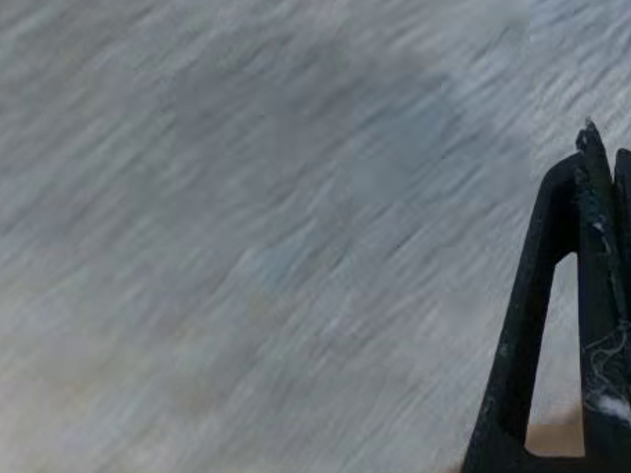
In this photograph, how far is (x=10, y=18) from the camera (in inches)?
7.91

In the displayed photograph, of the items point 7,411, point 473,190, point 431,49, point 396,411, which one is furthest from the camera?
point 396,411

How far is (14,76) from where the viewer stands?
0.21 meters

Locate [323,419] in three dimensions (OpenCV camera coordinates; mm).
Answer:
(4, 60, 300)

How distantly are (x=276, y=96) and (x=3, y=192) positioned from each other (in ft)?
0.21

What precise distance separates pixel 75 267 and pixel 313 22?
8.7 centimetres

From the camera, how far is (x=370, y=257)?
0.849ft

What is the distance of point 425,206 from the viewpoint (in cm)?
25.0

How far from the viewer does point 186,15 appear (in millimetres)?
206

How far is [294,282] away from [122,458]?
0.264 feet

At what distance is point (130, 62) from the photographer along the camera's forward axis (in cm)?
21.1

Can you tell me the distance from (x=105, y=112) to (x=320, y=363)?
0.344 feet

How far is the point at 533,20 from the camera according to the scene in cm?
21.7

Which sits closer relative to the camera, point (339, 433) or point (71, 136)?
point (71, 136)

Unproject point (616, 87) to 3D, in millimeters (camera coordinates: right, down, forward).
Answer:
(77, -38, 220)

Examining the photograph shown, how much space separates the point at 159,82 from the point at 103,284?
6.0 centimetres

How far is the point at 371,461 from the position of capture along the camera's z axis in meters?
0.32

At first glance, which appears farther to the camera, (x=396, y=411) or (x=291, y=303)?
(x=396, y=411)

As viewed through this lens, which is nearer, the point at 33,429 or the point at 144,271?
the point at 144,271

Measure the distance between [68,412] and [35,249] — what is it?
2.33 inches

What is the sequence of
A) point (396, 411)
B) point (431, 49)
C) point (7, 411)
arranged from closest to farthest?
point (431, 49) → point (7, 411) → point (396, 411)

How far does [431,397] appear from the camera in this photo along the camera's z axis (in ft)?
0.99

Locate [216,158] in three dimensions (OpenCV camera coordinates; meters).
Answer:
(-0.022, -0.019, 0.230)
